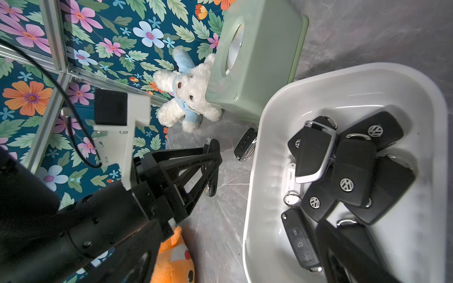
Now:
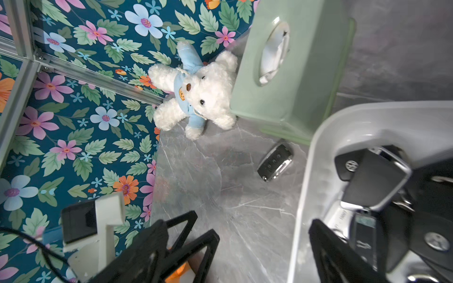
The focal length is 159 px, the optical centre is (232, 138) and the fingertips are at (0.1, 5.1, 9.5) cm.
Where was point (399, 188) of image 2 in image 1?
[329, 151]
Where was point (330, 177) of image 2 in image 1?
[283, 151]
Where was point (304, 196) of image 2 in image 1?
[255, 160]
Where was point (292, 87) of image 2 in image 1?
[242, 73]
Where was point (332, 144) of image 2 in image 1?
[283, 122]
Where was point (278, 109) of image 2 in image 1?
[233, 92]
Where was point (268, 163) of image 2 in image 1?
[240, 145]
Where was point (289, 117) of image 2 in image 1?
[240, 97]
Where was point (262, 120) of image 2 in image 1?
[224, 103]
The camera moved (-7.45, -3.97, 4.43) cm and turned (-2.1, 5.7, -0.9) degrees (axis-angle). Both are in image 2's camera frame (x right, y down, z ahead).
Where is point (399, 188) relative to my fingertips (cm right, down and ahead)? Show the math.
Same point in image 1: (329, 151)
Lens distortion: small
Without the rotation = (329, 151) rotated by (2.1, -5.7, 0.9) degrees = (308, 146)
Parallax in x = 308 - 399 = -91 px
Pixels from centre = 308 - 232 = 76 px
Depth = (focal length * move right - pixels from centre * move ahead) / parallax = (159 * (-7.45) - 76 * 4.43) / (-91) = (-1184.55 - 336.68) / (-91) = -1521.23 / (-91) = 16.7 cm
Right of the camera: about 17.6 cm
Down from the camera: about 4.9 cm
Offset = (right, down, depth) - fingertips = (17.6, 4.9, 16.7) - (0.1, 5.1, 9.5) = (17.5, -0.2, 7.2) cm
Would the fingertips close on that exact spot? no
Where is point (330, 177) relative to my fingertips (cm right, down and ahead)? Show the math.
Same point in image 1: (283, 151)
Lens distortion: small
Without the rotation = (283, 151) rotated by (2.1, -5.7, 0.9) degrees = (266, 146)
Parallax in x = 266 - 330 = -64 px
Pixels from centre = 266 - 232 = 34 px
Depth = (focal length * move right - pixels from centre * move ahead) / parallax = (159 * (-7.45) - 34 * 4.43) / (-64) = (-1184.55 - 150.62) / (-64) = -1335.17 / (-64) = 20.9 cm
Right of the camera: about 12.9 cm
Down from the camera: about 4.8 cm
Offset = (right, down, depth) - fingertips = (12.9, 4.8, 20.9) - (0.1, 5.1, 9.5) = (12.8, -0.3, 11.4) cm
Would the fingertips close on that exact spot? no
